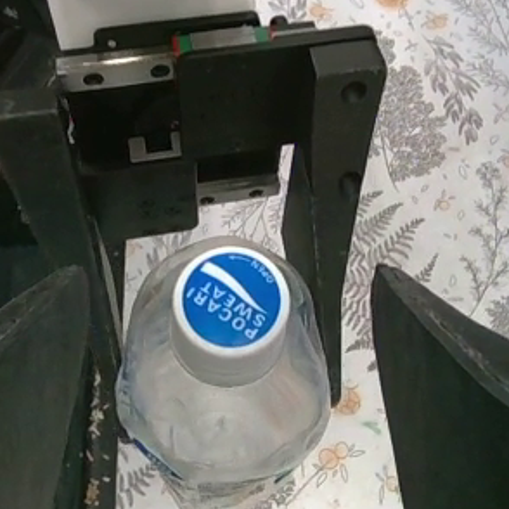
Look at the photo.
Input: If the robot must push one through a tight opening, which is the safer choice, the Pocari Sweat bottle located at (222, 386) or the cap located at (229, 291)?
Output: The cap.
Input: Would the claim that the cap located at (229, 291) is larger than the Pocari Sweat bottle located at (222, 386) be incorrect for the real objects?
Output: Yes.
